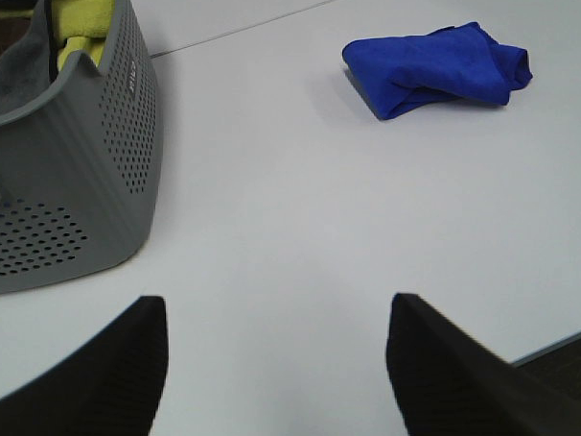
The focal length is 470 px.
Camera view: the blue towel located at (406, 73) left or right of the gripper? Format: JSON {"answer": "right"}
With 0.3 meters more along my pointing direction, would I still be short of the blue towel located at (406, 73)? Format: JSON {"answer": true}
